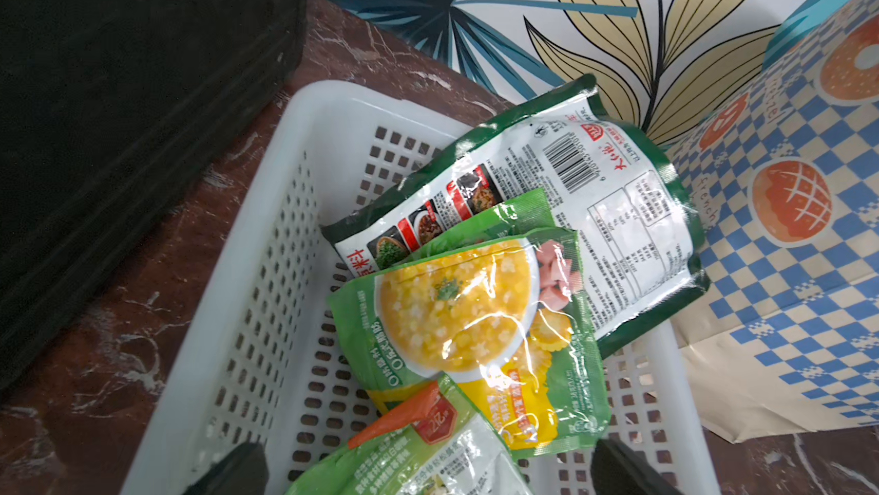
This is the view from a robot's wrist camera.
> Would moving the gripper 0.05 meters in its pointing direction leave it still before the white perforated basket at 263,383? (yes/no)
yes
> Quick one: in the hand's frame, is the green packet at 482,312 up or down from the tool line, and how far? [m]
The TCP, moving up or down in the tool frame to center on the green packet at 482,312, needs to go 0.032 meters down.
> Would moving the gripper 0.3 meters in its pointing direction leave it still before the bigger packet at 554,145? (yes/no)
no
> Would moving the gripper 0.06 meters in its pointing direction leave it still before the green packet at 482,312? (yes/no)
yes
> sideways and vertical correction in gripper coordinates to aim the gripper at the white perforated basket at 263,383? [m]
To line the gripper up with the white perforated basket at 263,383 in its own frame, it should move 0.085 meters left and 0.045 meters down.
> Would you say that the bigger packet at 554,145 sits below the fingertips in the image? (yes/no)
No.
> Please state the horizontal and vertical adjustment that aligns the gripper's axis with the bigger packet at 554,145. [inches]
The sideways and vertical offset from the gripper's axis to the bigger packet at 554,145 is 3.2 inches right and 1.9 inches up.
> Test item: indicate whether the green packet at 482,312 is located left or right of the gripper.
right
